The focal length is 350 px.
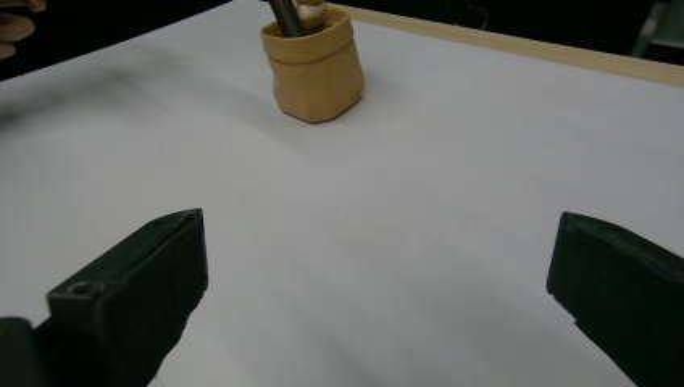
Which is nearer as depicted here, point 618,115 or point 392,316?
point 392,316

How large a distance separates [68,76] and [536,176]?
0.583m

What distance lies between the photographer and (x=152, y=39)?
55.2 centimetres

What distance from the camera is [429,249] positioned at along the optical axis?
0.206m

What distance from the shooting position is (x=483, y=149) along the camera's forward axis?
10.37 inches

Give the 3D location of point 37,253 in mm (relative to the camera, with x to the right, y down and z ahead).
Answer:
(-215, 43, 246)

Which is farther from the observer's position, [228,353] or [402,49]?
[402,49]

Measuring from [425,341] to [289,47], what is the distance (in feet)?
0.734

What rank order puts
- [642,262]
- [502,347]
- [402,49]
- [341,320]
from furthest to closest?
1. [402,49]
2. [341,320]
3. [502,347]
4. [642,262]

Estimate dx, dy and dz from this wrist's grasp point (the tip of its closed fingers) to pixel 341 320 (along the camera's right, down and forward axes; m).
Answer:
(-0.009, 0.059, 0.069)

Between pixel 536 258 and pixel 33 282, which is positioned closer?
pixel 536 258

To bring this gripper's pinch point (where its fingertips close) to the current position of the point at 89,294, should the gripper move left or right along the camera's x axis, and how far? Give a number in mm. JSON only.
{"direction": "left", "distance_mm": 49}

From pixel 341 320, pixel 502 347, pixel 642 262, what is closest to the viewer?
pixel 642 262

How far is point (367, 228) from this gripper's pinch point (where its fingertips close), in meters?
0.112

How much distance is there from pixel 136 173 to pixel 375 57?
0.275 meters

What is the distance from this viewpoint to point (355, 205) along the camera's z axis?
0.781 feet

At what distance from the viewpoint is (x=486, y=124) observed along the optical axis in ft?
0.931

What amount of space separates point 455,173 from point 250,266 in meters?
0.152

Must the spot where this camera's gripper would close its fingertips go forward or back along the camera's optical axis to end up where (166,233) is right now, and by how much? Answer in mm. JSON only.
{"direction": "back", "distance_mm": 37}

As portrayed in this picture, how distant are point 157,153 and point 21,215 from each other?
0.361 ft

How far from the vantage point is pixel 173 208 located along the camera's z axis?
0.855ft

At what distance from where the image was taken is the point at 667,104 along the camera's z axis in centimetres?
27.7

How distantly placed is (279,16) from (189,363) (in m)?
0.259

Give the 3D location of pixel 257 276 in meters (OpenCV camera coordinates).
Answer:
(-0.050, 0.050, 0.209)

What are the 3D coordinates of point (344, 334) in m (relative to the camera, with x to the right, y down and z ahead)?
(0.001, 0.071, 0.176)

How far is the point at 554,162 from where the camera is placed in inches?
9.58

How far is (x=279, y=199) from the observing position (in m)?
0.253
